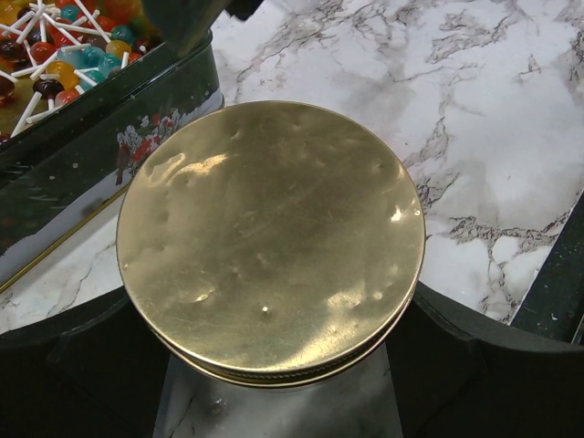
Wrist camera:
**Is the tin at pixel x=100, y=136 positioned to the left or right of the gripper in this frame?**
Left, I think.

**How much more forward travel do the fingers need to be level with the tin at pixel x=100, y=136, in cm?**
That'd be 4 centimetres.

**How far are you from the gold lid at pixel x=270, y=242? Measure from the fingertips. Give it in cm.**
The gold lid at pixel x=270, y=242 is 6 centimetres away.

